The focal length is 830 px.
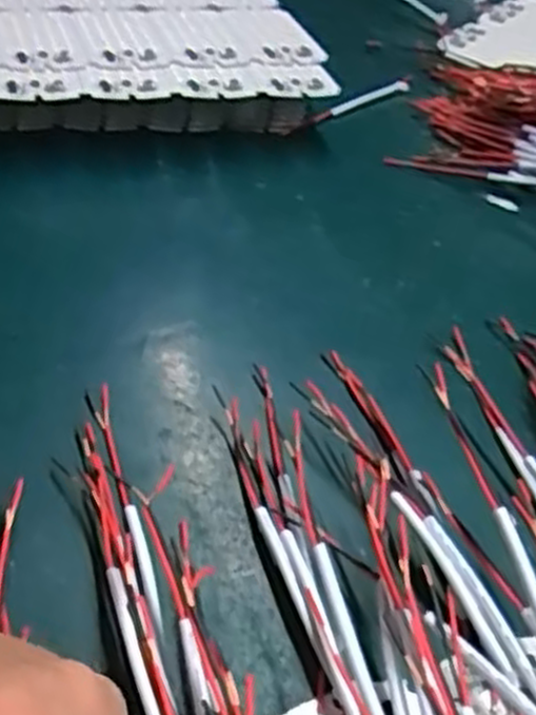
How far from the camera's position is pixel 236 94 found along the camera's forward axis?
48.3 cm

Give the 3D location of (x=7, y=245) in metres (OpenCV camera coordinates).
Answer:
(-0.129, -0.055, 0.409)

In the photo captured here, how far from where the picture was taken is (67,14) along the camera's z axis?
533 mm

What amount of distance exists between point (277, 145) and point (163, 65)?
0.265 feet

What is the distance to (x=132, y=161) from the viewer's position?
1.565 feet

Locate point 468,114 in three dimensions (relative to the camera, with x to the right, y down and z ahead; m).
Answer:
(0.126, -0.153, 0.545)

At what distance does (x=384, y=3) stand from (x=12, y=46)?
34.9 cm

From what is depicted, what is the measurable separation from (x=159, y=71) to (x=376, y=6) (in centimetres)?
30.0

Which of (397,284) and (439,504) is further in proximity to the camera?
(397,284)

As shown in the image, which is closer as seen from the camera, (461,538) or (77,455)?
(461,538)

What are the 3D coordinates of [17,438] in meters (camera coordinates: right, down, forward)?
(-0.094, 0.030, 0.306)

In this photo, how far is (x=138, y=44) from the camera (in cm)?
50.8

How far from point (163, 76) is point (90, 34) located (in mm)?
64

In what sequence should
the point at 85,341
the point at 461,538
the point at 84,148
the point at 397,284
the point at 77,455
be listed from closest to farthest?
the point at 461,538 < the point at 77,455 < the point at 85,341 < the point at 397,284 < the point at 84,148

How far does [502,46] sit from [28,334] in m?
0.480

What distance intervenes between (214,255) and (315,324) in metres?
0.071

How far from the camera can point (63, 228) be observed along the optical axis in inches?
16.87

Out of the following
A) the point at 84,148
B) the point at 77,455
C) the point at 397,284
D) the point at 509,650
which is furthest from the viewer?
the point at 84,148

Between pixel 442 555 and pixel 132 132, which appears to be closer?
pixel 442 555

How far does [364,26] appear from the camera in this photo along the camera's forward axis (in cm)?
71.7

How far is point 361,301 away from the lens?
40.1cm

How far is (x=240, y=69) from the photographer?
0.503 m

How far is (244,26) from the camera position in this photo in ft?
1.822
